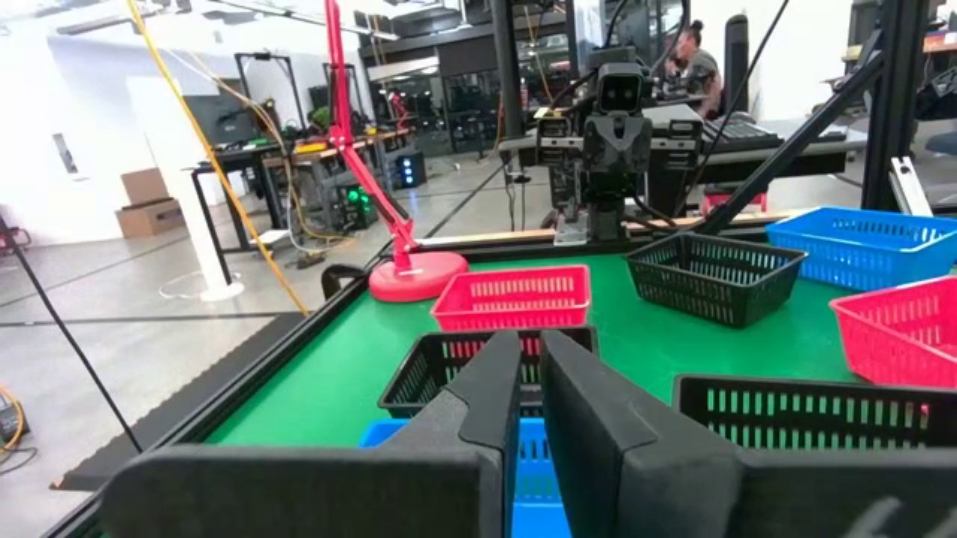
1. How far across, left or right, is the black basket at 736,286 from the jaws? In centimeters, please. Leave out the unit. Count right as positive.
22.7
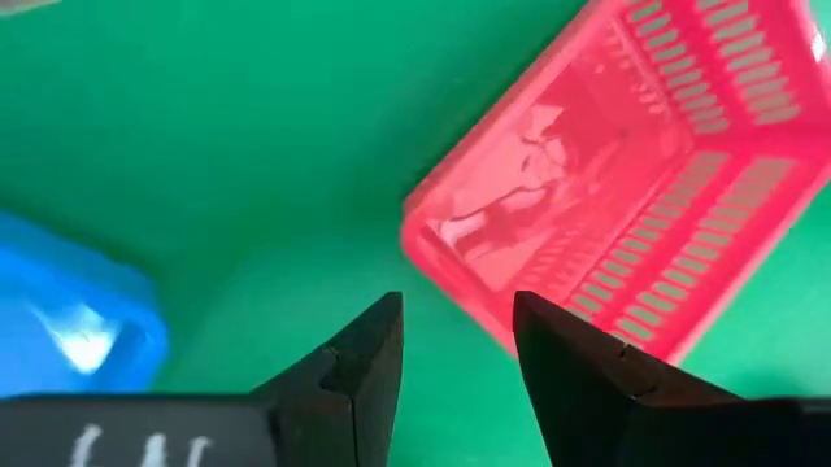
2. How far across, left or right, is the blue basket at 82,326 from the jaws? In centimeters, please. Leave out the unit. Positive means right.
-11.7
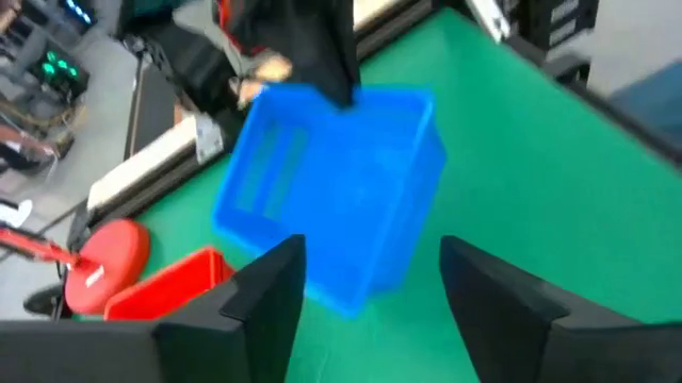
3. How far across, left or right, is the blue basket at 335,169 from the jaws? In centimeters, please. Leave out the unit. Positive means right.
-1.7
